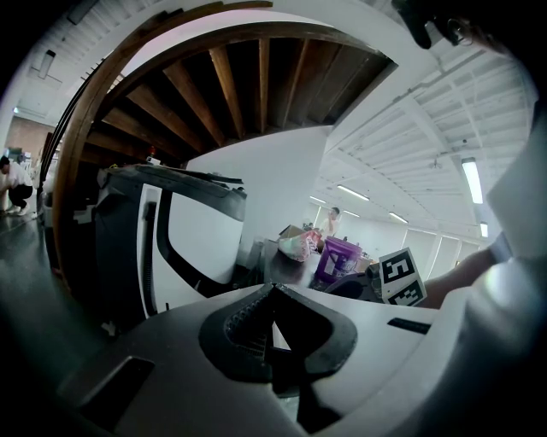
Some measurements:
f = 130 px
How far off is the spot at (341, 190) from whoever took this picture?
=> 3.93m.
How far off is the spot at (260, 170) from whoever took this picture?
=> 1.62m.
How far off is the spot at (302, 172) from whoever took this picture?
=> 1.70m.
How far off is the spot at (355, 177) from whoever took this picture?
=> 2.95m.
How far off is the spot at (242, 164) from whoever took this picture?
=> 1.57m.
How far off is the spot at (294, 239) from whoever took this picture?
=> 0.62m.
